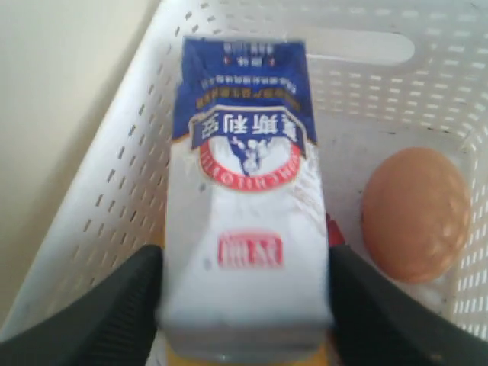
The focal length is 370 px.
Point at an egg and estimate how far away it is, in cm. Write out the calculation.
Position in the image: (415, 213)
Edges: (415, 147), (415, 283)
Apparent size = 283 - 147 = 136 px
True size ~ 5.7 cm
Depth = focal length * true size / apparent size = 370 * 5.7 / 136 = 15.5 cm
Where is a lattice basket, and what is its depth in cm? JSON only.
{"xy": [114, 198], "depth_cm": 14.9}
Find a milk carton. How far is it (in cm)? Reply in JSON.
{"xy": [244, 175], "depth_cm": 10.6}
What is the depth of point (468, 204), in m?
0.148
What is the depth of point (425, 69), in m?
0.158
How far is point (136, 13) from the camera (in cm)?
16.5
